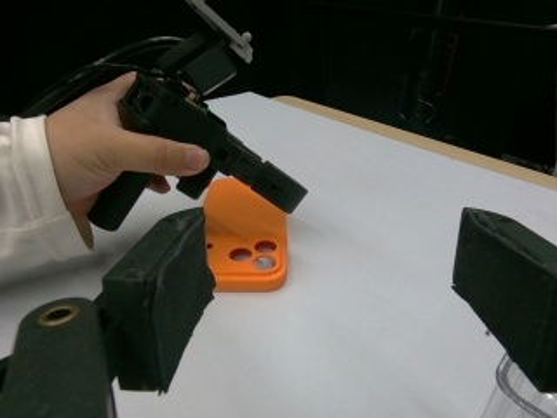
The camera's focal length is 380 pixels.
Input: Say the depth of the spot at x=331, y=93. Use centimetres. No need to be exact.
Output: 167
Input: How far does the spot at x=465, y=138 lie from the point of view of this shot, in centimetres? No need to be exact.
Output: 182
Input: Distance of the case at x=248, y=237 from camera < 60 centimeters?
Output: Yes
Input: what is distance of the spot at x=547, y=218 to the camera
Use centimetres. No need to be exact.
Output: 34
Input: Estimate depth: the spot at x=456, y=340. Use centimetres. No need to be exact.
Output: 23
